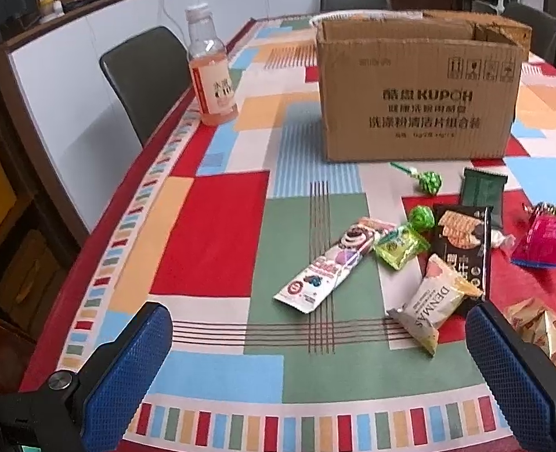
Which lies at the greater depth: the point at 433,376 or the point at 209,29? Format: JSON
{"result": "point at 209,29"}
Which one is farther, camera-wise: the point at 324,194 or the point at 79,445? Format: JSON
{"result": "point at 324,194"}
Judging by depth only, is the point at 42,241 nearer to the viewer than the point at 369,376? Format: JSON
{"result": false}
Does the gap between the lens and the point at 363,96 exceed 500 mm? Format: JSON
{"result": false}
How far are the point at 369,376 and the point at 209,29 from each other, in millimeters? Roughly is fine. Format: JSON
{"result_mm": 493}
